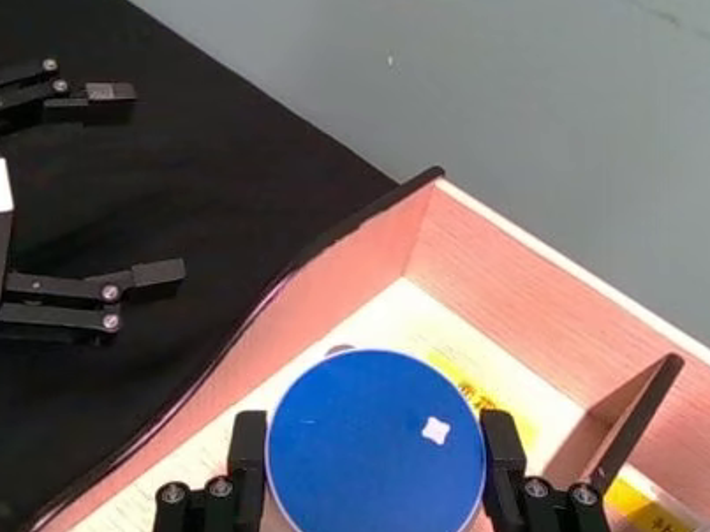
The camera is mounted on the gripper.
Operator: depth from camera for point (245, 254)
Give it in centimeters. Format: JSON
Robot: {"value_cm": 41.9}
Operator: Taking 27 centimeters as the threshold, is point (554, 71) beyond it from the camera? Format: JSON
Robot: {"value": true}
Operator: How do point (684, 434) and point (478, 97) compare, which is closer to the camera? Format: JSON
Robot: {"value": "point (684, 434)"}
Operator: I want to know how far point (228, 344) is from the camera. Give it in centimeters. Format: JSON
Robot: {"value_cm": 21.9}
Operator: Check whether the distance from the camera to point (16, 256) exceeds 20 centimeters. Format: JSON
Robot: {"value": true}
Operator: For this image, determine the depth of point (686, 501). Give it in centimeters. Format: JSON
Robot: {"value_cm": 26.2}
